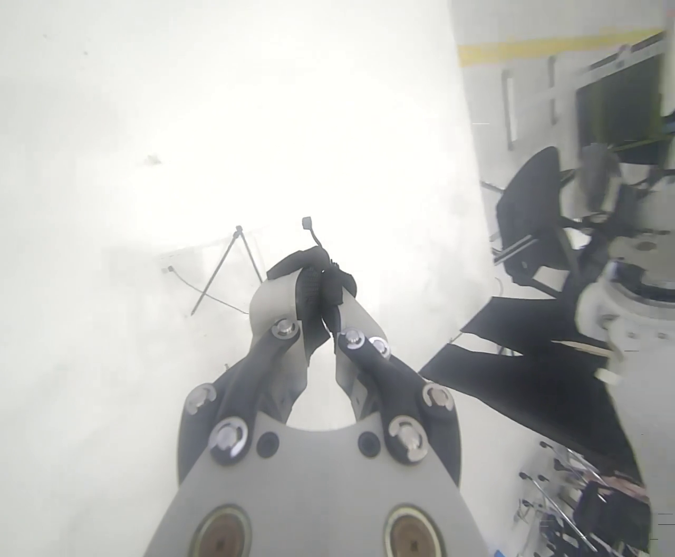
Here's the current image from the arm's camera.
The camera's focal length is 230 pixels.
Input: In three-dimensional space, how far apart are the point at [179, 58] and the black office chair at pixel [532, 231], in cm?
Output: 111.5 centimeters
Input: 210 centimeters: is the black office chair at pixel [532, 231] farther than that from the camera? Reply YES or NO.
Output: NO
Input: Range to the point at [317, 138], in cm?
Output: 27.8 centimeters
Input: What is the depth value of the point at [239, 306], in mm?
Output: 250 millimeters
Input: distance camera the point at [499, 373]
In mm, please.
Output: 680 millimeters
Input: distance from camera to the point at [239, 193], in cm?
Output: 24.1 centimeters
